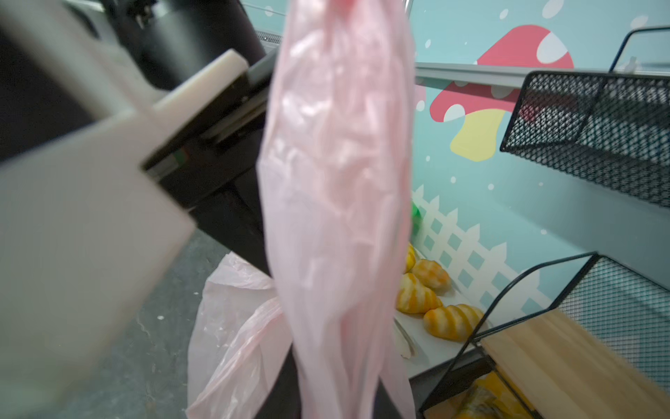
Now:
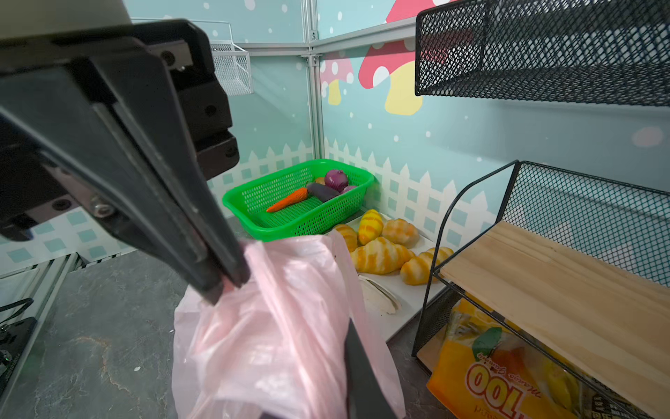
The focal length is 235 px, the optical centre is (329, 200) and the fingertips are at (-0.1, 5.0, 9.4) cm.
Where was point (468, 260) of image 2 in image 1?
[514, 341]
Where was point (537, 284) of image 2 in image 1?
[592, 399]
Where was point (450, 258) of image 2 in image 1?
[494, 331]
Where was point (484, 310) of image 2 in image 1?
[522, 403]
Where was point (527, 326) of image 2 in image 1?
out of view
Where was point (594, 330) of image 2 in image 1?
out of view
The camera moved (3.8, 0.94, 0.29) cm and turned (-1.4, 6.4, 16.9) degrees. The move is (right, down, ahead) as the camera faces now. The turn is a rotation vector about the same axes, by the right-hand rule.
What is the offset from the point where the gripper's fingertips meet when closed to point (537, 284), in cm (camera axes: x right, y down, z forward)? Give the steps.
Match in image 1: (592, 399)
Lens distortion: small, but non-square pixels can throw off triangulation
Depth ≈ 23.9 cm
Right of the camera ≈ 21.2 cm
Down from the camera ≈ 8.1 cm
Offset = (right, down, depth) - fingertips = (21.2, 8.1, 23.9) - (-0.1, 5.0, 9.4) = (21.3, 3.1, 14.5) cm
Would closing now pinch that exact spot? no
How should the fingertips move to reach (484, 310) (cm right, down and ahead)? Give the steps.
Match in image 1: (522, 403)
Lens distortion: small
Corrected for the turn = (522, 403) rotated by (1.4, -6.4, -16.9) degrees = (522, 322)
Shift in x = 522 - 484 = 38 px
Pixels from centre = 522 - 329 = 193 px
Depth = (focal length * move right - pixels from centre * move ahead) / shift = (235 * 3.8 - 193 * 0.29) / 38 = (893 - 55.97) / 38 = 837.03 / 38 = 22.0 cm
Right of the camera ≈ 14.6 cm
Down from the camera ≈ 9.7 cm
Offset = (right, down, depth) - fingertips = (14.6, 9.7, 22.0) - (-0.1, 5.0, 9.4) = (14.7, 4.7, 12.6) cm
Would closing now pinch that exact spot? no
